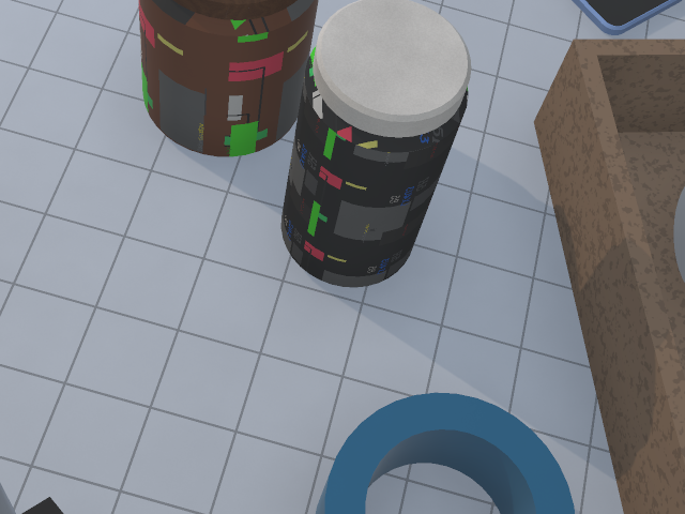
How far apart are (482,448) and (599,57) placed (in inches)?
8.66

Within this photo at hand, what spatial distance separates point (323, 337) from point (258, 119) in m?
0.12

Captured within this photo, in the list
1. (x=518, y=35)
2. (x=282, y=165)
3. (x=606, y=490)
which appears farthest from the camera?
(x=518, y=35)

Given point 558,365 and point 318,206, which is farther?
point 558,365

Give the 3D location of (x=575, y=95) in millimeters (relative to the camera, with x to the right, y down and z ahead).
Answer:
(123, -85, 583)

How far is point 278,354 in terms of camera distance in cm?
55.6

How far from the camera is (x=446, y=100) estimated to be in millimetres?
456

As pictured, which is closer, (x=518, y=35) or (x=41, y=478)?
(x=41, y=478)

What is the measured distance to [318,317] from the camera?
0.57 metres

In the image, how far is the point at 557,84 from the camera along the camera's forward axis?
60.9 centimetres

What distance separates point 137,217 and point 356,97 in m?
0.18

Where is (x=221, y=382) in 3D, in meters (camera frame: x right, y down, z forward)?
(-0.060, 0.062, 0.545)

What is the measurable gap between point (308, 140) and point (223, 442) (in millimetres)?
153

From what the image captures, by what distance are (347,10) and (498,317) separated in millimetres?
194

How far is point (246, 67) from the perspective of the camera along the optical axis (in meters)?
0.54

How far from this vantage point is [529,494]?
49.0cm

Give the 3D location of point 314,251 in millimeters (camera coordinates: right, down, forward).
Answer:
(-14, -3, 552)

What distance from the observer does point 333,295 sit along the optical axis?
0.58m

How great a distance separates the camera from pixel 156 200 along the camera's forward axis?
0.59 meters

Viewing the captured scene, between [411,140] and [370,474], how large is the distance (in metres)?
0.15

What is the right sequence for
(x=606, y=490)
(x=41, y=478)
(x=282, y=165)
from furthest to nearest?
(x=282, y=165)
(x=606, y=490)
(x=41, y=478)

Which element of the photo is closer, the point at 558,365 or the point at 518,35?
the point at 558,365

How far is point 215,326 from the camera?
0.56 m
